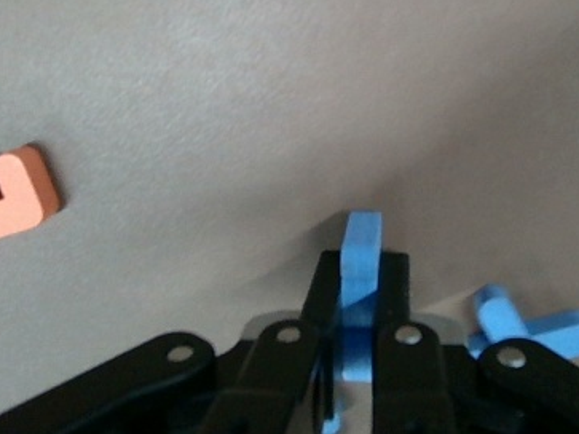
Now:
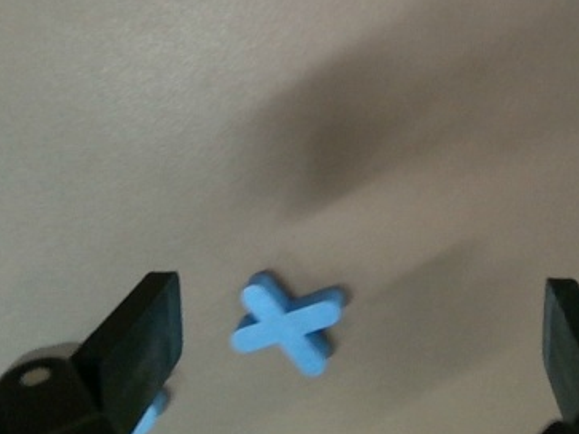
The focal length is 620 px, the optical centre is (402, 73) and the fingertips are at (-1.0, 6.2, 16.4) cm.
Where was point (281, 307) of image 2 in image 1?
[526, 326]
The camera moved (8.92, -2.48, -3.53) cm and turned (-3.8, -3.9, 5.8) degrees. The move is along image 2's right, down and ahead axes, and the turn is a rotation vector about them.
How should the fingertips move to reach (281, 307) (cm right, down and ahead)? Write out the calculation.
Match in image 1: (526, 326)
Lens distortion: small
Corrected for the turn = (526, 326) rotated by (3.8, 3.9, -5.8) degrees = (590, 267)
Shift in x = 590 − 281 = 309 px
Pixels from centre = 590 − 402 = 188 px
Depth = (focal length × move right − pixels from centre × move ahead) / shift = (620 × 8.92 − 188 × (-3.53)) / 309 = (5530.4 − (-663.64)) / 309 = 6194.04 / 309 = 20.0 cm
Right of the camera = (x − centre x) × depth / focal length = (281 − 402) × 20.0 / 620 = -3.9 cm
Down from the camera = (y − centre y) × depth / focal length = (307 − 73) × 20.0 / 620 = 7.5 cm
From the fingertips = (right, down, depth) − fingertips = (-3.9, 7.5, 20.0) − (-1.0, 6.2, 16.4) = (-2.9, 1.3, 3.6) cm
Is that point where the fingertips would close? no
